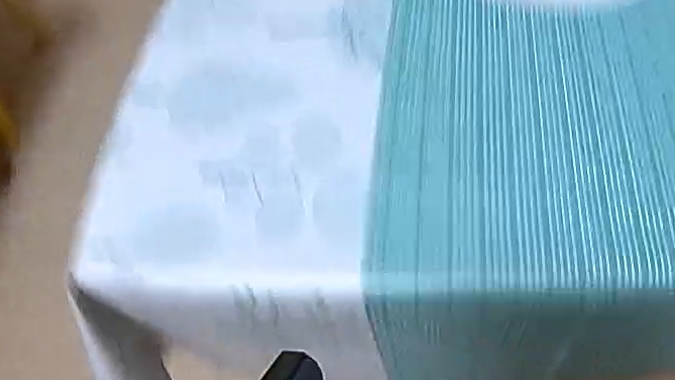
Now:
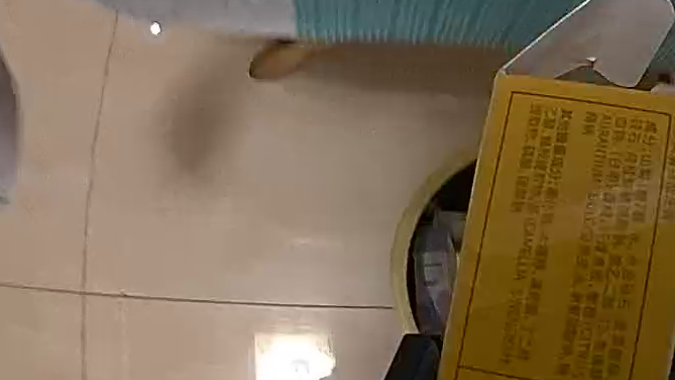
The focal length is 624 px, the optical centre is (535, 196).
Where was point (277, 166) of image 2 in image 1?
out of view
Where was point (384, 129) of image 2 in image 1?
out of view
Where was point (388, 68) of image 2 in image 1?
hidden
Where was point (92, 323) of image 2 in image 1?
out of view
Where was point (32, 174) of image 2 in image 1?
out of view
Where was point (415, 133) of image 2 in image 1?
out of view
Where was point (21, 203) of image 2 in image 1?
out of view
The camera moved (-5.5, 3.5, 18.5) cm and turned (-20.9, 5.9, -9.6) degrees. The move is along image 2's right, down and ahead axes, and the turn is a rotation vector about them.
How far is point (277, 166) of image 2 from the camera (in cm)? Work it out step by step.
Match in image 1: out of view, so can't triangulate
Depth by eye ~ 70.1 cm
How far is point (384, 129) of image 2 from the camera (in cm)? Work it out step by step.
Match in image 1: out of view, so can't triangulate
Depth by eye ~ 74.3 cm
